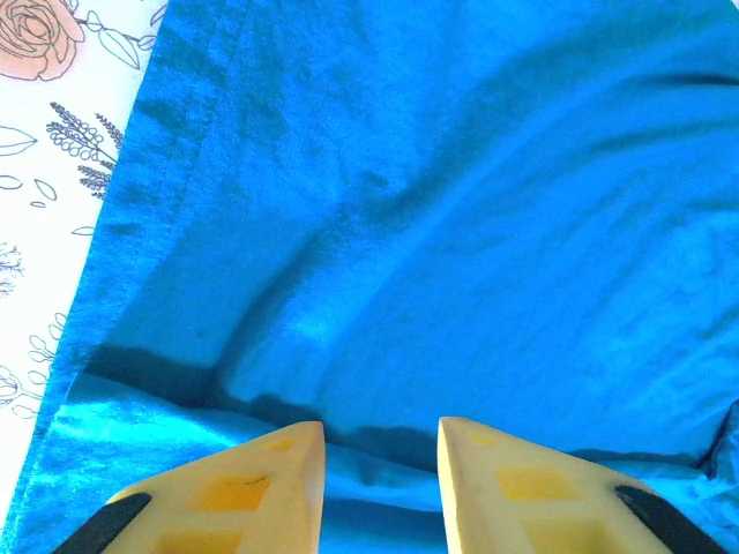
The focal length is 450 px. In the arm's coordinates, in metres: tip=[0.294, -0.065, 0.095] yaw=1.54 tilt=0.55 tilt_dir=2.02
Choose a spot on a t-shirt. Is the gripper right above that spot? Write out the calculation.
T-shirt: pixel (439, 208)
Going straight down, the gripper lands at: (278, 337)
Error right in the picture ≈ 0.067 m
Error up in the picture ≈ 0.043 m
Picture right, in the arm's axes = (cos(yaw), sin(yaw)) = (cos(1.54), sin(1.54)) = (0.031, 1.000)
Picture up, in the arm's axes = (-sin(yaw), cos(yaw)) = (-1.000, 0.031)
Move = error right · picture right + error up · picture up = 0.067 · (0.031, 1.000) + 0.043 · (-1.000, 0.031) = (-0.041, 0.068) m
Target = tip + move = (0.294, -0.065) + (-0.041, 0.068) = (0.253, 0.003) m
Distance to move = √((-0.041)² + 0.068²) = 0.079 m
Lined up (within 0.02 m)? 0.079 ≥ 0.02, so no
